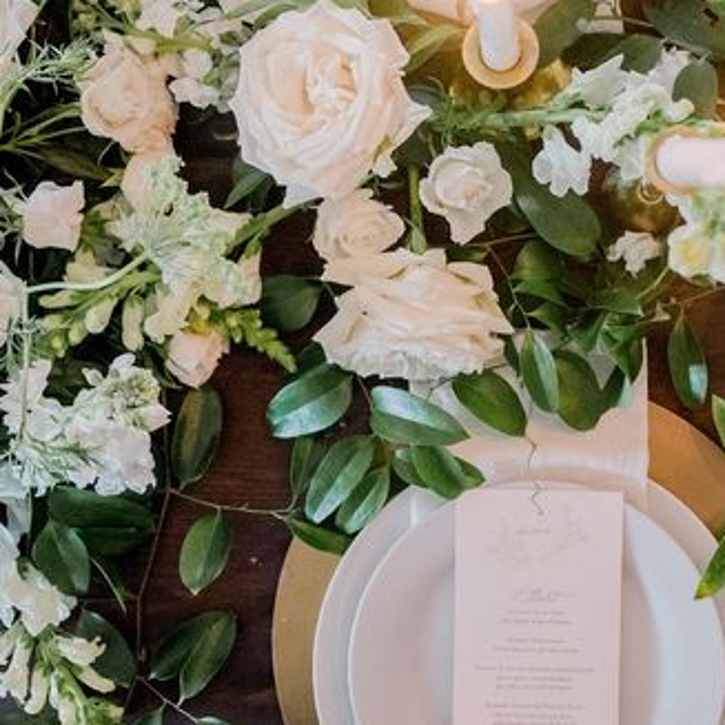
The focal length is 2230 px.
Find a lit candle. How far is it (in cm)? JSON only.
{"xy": [493, 12], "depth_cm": 123.1}
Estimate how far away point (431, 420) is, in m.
1.316
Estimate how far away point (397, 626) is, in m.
1.356
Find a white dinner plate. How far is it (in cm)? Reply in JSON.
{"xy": [646, 670], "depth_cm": 136.1}
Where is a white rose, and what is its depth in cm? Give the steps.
Location: (324, 100)
Edges: (302, 200), (342, 9)
Apparent span = sqrt((342 - 302)**2 + (200 - 9)**2) = 195 px
True span ~ 10.6 cm
Depth = focal length * true span / apparent span = 2230 * 10.6 / 195 = 121.2 cm
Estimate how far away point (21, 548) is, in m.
1.353
